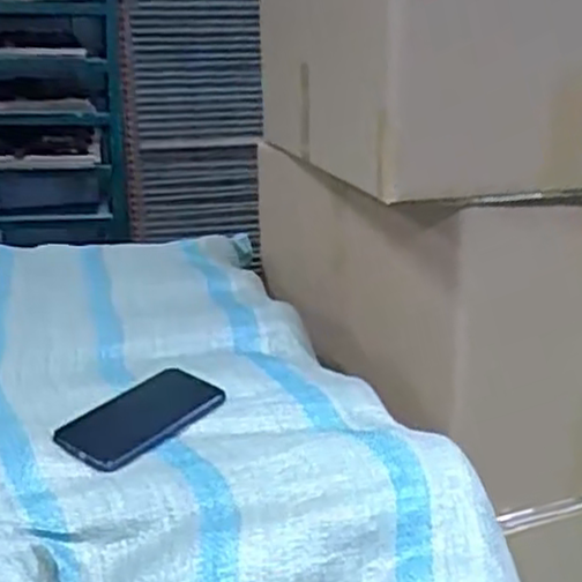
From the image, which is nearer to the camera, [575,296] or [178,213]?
[575,296]

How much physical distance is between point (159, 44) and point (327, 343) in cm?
134.7

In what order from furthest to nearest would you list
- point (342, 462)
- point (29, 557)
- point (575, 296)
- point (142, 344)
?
1. point (575, 296)
2. point (142, 344)
3. point (342, 462)
4. point (29, 557)

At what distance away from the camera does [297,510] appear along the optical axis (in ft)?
2.125

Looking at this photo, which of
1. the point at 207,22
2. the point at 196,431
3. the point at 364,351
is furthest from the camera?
the point at 207,22

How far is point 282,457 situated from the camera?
71.7 centimetres

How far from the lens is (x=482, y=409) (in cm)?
112.6

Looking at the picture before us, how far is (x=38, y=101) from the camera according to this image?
216.4 cm

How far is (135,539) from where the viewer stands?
0.659 m

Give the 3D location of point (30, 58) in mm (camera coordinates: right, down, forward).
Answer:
(-630, -562, 2070)

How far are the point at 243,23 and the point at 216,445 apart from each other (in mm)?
1713

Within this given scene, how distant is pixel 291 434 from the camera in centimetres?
76.6

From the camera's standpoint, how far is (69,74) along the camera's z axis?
2.129 meters

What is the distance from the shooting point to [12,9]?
209.7cm

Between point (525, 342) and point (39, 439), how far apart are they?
60.5cm

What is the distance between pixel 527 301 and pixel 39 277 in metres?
0.633

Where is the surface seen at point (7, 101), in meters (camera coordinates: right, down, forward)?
(-0.709, -0.475, 2.140)

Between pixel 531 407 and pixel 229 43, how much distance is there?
1.517 meters

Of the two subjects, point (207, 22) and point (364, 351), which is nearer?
point (364, 351)

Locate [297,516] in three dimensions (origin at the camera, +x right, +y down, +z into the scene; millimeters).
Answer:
(5, 166, 641)

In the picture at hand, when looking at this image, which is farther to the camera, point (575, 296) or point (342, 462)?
point (575, 296)

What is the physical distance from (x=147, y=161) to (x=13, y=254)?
1.159m

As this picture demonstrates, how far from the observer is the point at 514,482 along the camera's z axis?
1.178m
